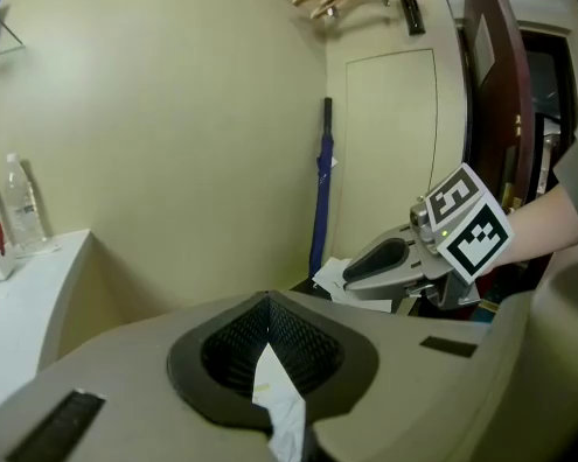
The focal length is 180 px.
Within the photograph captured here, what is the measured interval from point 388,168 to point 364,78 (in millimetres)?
387

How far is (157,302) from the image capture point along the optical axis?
18.77 inches

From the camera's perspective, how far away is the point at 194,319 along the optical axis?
0.237 ft

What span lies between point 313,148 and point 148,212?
66.8cm

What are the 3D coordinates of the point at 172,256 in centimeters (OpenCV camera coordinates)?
(-34.9, 8.6, 46.9)

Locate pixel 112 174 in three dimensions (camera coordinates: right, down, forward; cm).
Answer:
(-41.8, -12.2, 28.5)

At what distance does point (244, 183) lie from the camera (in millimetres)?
555

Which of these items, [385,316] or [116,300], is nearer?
[385,316]

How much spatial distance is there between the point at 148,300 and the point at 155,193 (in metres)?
0.351

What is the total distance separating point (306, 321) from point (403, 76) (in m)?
0.823

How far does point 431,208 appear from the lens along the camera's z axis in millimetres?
169

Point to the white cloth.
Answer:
(280,408)

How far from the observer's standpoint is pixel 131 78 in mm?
222

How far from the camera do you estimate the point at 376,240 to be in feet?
0.833

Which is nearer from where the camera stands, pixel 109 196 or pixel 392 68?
pixel 109 196

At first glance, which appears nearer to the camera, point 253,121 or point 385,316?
point 385,316

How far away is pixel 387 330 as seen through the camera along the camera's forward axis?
0.217ft

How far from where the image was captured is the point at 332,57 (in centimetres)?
57.9
